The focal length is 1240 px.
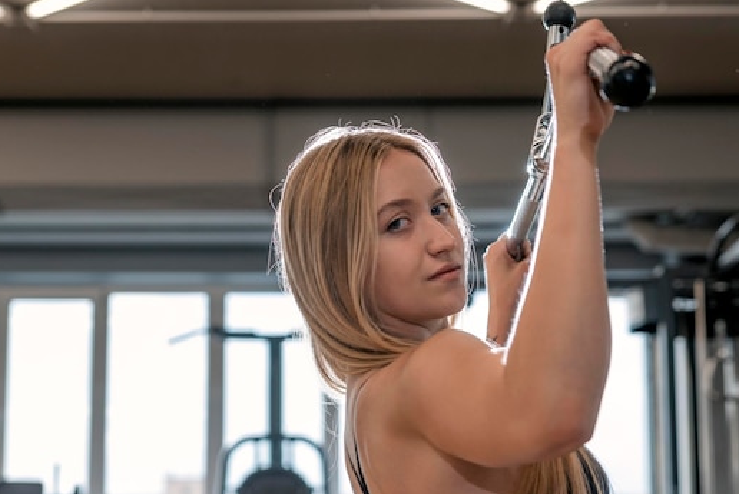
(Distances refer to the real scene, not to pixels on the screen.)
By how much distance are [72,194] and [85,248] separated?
149 cm

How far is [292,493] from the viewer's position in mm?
5952

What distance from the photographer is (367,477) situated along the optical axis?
1129mm

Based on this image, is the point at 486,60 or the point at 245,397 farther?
the point at 245,397

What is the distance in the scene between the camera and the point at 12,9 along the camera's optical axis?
203 inches

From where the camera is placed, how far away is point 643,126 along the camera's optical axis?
6219mm

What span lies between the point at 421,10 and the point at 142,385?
3617 millimetres

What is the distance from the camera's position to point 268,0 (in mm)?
5238

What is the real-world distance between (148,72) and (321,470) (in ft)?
8.94

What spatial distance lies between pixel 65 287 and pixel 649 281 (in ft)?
12.4

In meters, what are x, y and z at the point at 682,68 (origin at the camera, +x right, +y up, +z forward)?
(1.49, 0.85, 5.86)

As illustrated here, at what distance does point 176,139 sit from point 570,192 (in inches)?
223

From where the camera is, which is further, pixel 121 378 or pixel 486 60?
pixel 121 378

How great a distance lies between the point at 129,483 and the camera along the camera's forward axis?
781 cm

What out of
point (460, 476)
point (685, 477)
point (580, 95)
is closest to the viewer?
point (580, 95)

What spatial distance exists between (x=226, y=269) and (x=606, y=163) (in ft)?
8.77

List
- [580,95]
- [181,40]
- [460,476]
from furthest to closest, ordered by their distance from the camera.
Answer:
1. [181,40]
2. [460,476]
3. [580,95]

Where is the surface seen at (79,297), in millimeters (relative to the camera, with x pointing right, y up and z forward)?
(-1890, -327, 8093)

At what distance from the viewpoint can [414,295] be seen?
1081 mm

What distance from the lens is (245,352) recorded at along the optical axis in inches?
313

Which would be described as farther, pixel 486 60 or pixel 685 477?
pixel 685 477

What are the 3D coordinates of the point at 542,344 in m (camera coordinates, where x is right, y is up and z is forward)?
(0.12, -0.07, 0.84)

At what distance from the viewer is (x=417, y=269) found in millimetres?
1076
